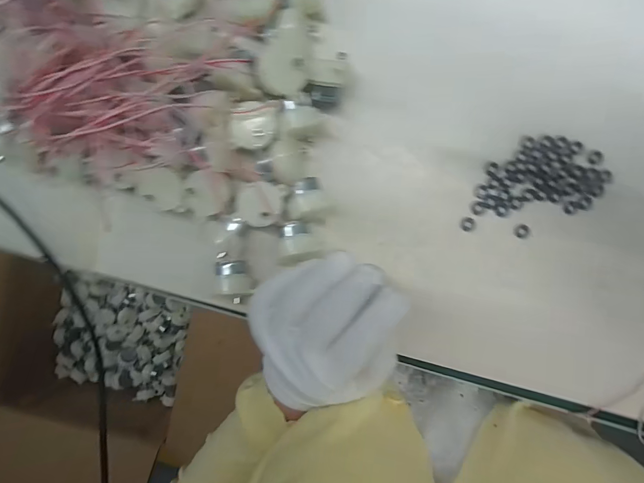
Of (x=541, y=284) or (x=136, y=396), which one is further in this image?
(x=136, y=396)

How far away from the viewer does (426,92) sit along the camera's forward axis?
0.294 m

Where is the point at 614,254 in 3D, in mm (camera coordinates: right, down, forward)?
(220, 10, 281)

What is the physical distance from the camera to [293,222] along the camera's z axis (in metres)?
0.269

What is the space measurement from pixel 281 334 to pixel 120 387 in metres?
0.574

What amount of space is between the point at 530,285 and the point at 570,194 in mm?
73

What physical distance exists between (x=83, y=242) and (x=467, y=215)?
0.989ft

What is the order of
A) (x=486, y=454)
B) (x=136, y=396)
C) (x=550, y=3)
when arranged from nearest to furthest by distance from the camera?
(x=486, y=454) < (x=550, y=3) < (x=136, y=396)

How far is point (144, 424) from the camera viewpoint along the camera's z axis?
0.668 metres

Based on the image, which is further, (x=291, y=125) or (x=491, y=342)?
(x=491, y=342)

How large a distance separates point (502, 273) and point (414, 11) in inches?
8.42

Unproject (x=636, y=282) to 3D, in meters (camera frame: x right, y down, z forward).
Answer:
(0.234, 0.031, 0.278)

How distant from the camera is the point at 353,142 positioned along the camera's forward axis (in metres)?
0.286

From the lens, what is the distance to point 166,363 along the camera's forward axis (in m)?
0.673

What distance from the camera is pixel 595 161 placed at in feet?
0.904

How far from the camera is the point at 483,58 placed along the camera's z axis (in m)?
0.291

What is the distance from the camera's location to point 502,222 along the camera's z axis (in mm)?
282

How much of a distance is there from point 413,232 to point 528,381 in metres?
0.141

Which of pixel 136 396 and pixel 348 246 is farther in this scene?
pixel 136 396

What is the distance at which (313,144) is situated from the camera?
281 mm

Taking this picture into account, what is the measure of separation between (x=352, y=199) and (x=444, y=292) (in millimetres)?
101

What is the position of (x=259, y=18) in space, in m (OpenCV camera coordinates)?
(-0.043, -0.153, 0.256)

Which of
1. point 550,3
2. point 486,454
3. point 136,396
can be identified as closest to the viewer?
point 486,454
